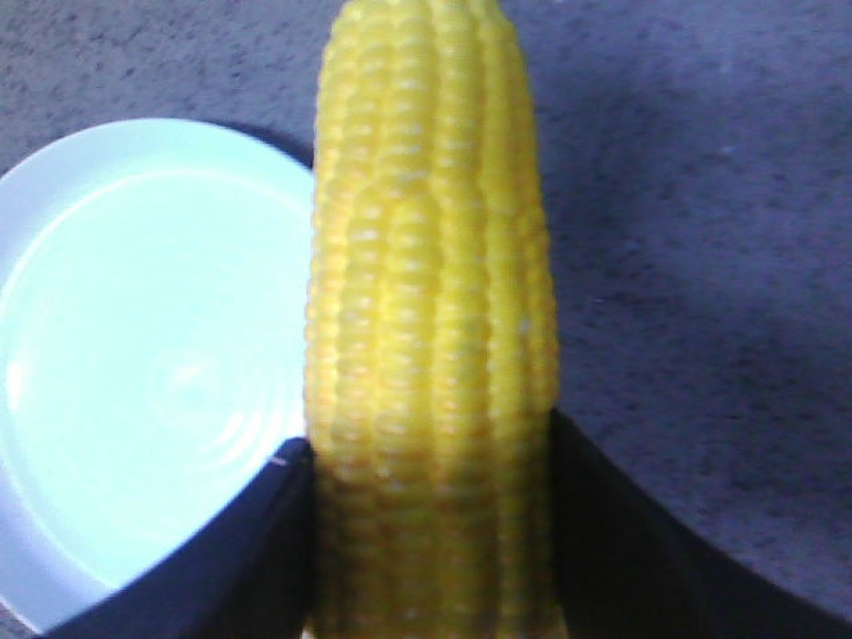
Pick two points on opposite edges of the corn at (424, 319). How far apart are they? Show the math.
Real size ≈ 4.2 cm
Endpoints: (308, 321), (556, 318)
Size in the image = √((556 − 308)² + (321 − 318)²) = 248 px
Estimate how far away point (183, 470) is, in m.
0.235
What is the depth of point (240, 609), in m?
0.068
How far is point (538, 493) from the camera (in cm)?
10.3
